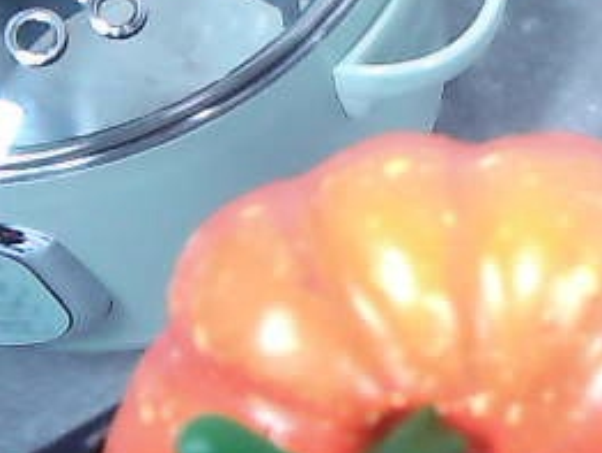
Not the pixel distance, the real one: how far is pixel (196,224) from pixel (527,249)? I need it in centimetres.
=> Around 23.7 cm, point to point.
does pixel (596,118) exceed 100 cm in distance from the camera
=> No.
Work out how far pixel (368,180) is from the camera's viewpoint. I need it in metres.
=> Maybe 0.101 m.
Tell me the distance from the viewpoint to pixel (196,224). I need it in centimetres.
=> Its depth is about 32.5 cm.
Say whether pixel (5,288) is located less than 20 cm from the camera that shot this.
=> No.
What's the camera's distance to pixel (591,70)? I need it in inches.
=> It's 17.4 in away.
